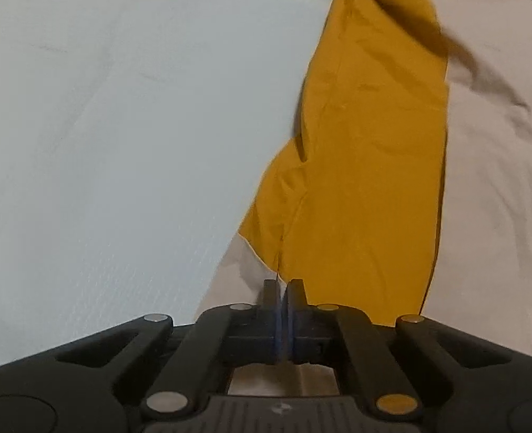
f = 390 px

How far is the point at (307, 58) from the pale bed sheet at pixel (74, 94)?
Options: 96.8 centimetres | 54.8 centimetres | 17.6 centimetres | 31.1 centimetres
17.6 centimetres

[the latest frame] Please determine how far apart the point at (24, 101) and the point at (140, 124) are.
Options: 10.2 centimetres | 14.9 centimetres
10.2 centimetres

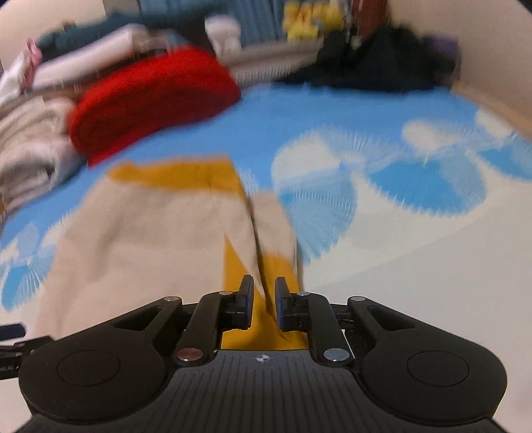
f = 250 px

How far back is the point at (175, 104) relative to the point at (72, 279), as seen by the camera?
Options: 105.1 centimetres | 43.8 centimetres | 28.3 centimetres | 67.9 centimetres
43.8 centimetres

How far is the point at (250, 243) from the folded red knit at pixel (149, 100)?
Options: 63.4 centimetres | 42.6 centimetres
63.4 centimetres

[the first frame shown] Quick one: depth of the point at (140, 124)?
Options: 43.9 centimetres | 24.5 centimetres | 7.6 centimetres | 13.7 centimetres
24.5 centimetres

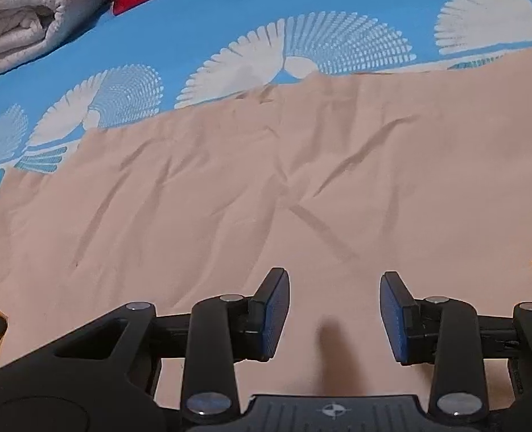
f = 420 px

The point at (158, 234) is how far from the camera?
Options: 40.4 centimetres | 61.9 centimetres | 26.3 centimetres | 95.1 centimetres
26.3 centimetres

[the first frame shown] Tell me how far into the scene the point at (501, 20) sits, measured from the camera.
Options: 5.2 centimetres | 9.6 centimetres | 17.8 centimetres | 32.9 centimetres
32.9 centimetres

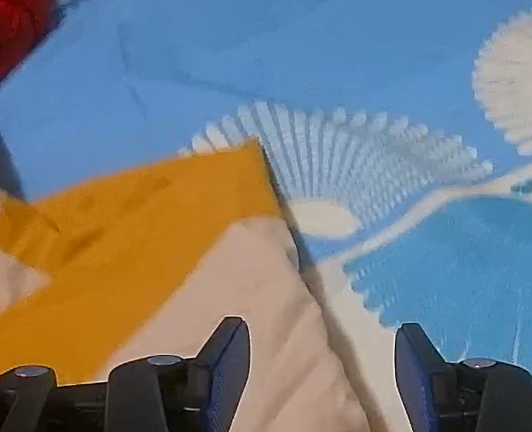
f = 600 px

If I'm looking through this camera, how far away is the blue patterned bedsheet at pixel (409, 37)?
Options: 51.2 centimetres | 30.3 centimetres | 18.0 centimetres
51.2 centimetres

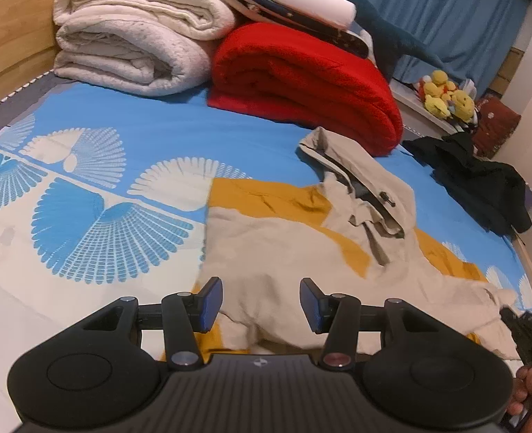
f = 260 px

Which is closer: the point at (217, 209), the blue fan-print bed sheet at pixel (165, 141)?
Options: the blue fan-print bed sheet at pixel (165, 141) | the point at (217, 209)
the point at (217, 209)

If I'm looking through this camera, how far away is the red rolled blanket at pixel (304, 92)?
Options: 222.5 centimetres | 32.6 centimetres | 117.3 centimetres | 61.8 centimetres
61.8 centimetres

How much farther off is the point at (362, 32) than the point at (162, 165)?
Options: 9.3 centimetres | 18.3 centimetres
18.3 centimetres

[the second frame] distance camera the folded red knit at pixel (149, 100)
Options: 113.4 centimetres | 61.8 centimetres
61.8 centimetres

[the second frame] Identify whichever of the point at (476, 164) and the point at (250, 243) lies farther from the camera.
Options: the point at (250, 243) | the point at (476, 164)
the point at (476, 164)

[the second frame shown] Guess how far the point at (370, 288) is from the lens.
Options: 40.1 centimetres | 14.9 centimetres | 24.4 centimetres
24.4 centimetres

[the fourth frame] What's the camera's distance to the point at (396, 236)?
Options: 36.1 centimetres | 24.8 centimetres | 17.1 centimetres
36.1 centimetres

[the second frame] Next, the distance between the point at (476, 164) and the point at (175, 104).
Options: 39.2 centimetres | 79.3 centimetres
79.3 centimetres

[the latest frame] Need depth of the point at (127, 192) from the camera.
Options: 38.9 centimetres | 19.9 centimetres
38.9 centimetres

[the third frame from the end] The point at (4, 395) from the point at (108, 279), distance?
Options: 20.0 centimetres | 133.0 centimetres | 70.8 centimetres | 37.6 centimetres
20.0 centimetres

